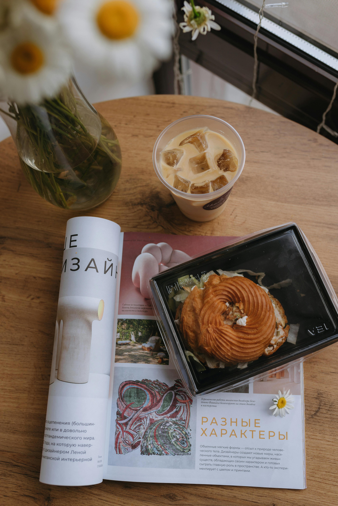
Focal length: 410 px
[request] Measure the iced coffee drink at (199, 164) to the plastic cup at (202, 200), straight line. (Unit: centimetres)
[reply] About 4.2 cm.
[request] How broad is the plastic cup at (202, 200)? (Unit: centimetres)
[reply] About 9.5 cm.
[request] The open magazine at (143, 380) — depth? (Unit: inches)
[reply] The camera is 17.7 in from the open magazine at (143, 380).
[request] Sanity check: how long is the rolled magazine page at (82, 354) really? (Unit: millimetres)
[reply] I'd say 273 mm.
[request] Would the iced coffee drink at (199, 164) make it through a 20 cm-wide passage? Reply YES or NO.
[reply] YES
